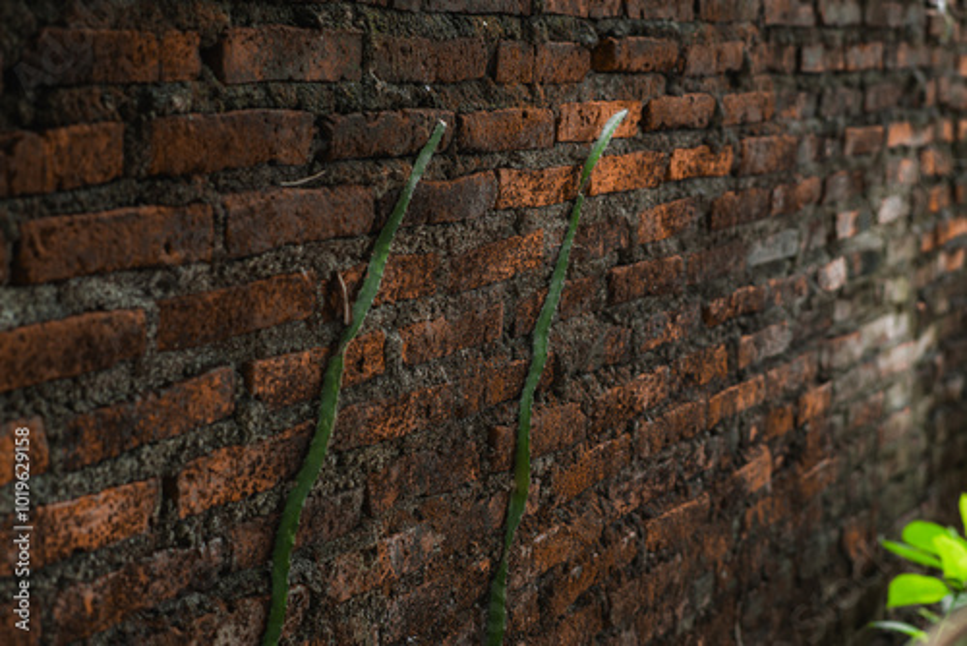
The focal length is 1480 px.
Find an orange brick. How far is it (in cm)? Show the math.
Pixel: (147, 418)
Endpoints: (58, 451), (234, 385)
Apparent size = √((234 − 58)² + (451 − 385)²) = 188 px
True size ≈ 17.7 cm
Depth = focal length × true size / apparent size = 1480 × 17.7 / 188 = 139.3 cm
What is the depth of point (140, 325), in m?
1.369
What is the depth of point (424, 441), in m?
1.663
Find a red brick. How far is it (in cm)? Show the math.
Pixel: (113, 242)
Endpoints: (18, 254), (213, 231)
Apparent size = √((213 − 18)² + (254 − 231)²) = 196 px
True size ≈ 17.8 cm
Depth = focal length × true size / apparent size = 1480 × 17.8 / 196 = 134.4 cm
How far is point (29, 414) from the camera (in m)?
1.306
